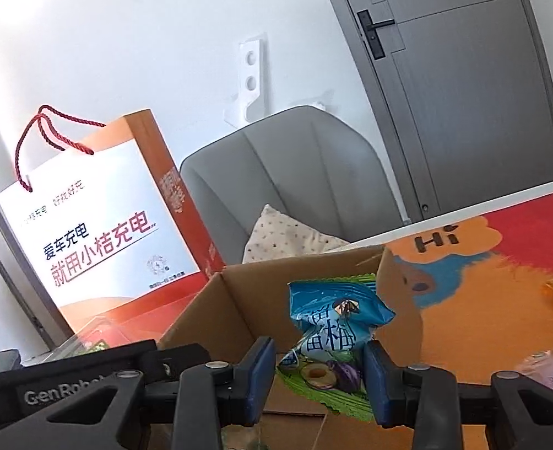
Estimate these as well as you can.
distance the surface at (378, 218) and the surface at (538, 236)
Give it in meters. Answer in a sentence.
The actual distance between the surface at (378, 218) and the surface at (538, 236) is close to 0.551 meters.
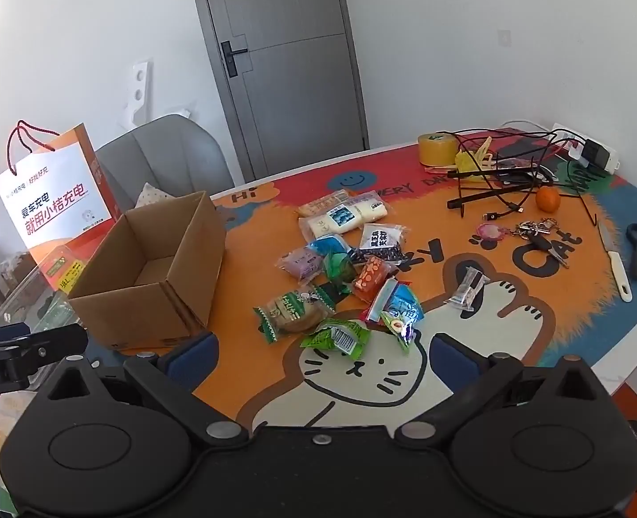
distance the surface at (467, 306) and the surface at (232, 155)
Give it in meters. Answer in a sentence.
The actual distance between the surface at (467, 306) and the surface at (232, 155) is close to 1.921 meters.
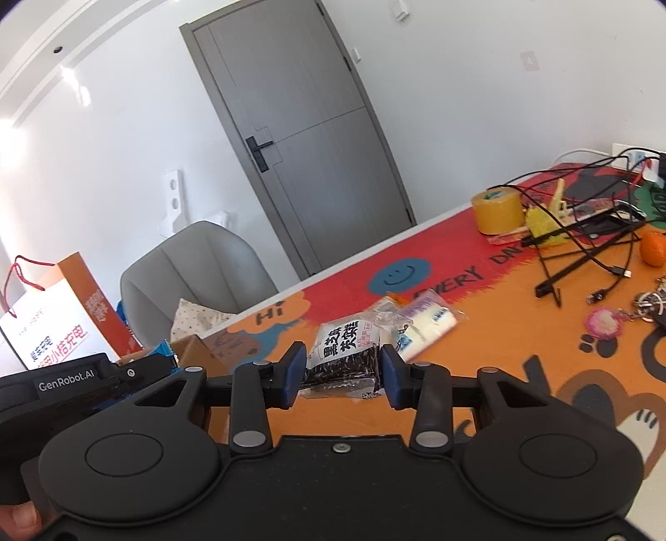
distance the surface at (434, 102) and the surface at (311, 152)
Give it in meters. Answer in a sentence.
The actual distance between the surface at (434, 102) and the surface at (311, 152) is close to 0.883 meters.
